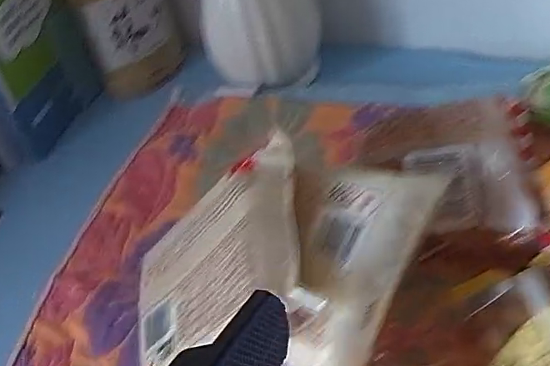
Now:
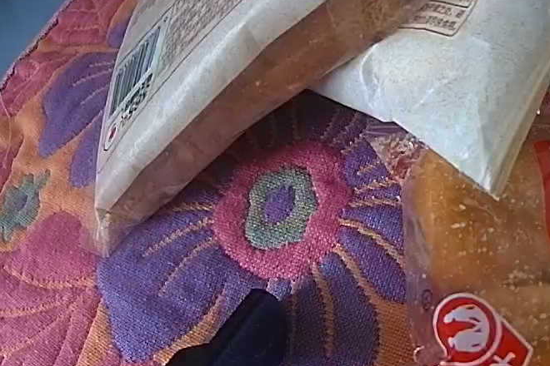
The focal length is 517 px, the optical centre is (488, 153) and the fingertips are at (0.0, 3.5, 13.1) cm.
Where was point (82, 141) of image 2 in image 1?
[124, 351]
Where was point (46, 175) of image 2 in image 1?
out of view
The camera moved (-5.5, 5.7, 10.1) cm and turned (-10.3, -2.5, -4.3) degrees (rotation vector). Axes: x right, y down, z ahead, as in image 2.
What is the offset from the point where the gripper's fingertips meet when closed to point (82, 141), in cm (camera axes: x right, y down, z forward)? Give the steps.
In image 1: (124, 351)
Lens distortion: too large to triangulate
Depth ≈ 14.3 cm
Right of the camera ≈ -14.5 cm
Down from the camera ≈ -0.4 cm
From the fingertips = (right, down, depth) - fingertips = (-14.5, -0.4, 14.3) - (0.0, 3.5, 13.1) = (-14.5, -3.9, 1.2) cm
Between the fingers? no
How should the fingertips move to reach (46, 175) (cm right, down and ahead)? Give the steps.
In image 1: out of view, so can't triangulate
Depth ≈ 13.6 cm
Right of the camera ≈ -16.0 cm
Down from the camera ≈ 0.8 cm
From the fingertips = (right, down, depth) - fingertips = (-16.0, 0.8, 13.6) - (0.0, 3.5, 13.1) = (-16.0, -2.7, 0.5) cm
Between the fingers? no
